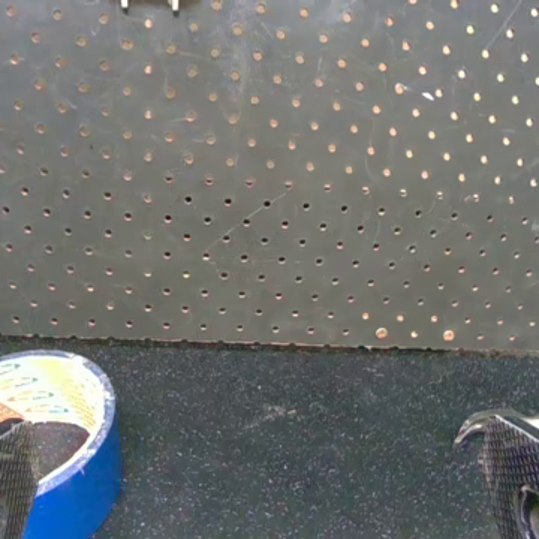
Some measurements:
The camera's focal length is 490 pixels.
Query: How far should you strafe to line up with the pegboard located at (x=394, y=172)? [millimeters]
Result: right 82 mm
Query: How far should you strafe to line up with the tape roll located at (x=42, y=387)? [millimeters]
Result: left 122 mm
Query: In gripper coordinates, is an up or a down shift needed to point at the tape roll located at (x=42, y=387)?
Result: down
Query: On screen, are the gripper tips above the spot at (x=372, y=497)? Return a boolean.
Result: true
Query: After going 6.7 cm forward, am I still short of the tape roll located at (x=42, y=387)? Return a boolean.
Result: true
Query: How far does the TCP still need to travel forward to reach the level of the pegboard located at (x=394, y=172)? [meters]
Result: 0.239 m
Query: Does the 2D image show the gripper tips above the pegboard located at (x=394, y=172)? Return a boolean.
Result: false
